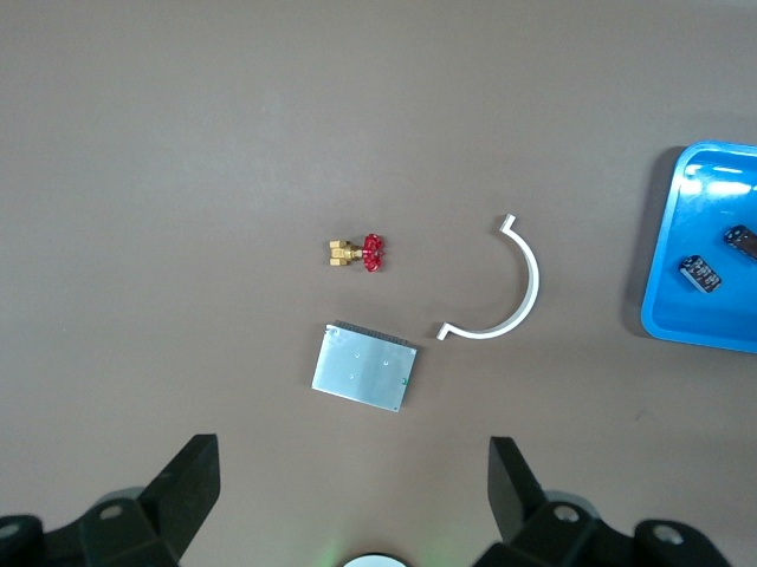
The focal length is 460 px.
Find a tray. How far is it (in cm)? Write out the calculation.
Position in the image: (713, 188)
Edge pixels: (699, 143), (699, 344)
Apparent size = 344 - 143 = 201 px
True size ≈ 26.6 cm
Depth = focal length · true size / apparent size = 460 · 26.6 / 201 = 60.9 cm
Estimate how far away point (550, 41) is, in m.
0.599
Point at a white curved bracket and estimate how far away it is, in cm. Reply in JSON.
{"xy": [532, 289], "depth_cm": 62.8}
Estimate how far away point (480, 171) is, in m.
0.631
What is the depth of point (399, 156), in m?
0.635
